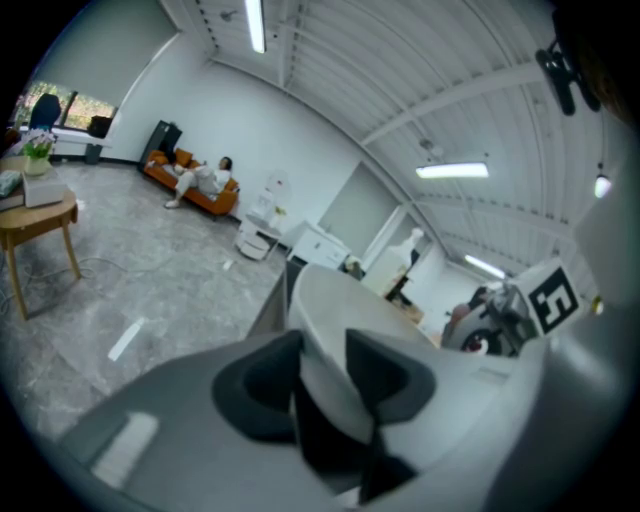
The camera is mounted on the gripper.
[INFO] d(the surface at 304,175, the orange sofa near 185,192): 2.00 m.
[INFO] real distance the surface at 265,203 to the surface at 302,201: 0.72 m.
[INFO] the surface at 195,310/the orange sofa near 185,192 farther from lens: The orange sofa near 185,192.
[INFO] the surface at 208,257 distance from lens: 1.30 m.
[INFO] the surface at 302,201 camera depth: 2.76 m.
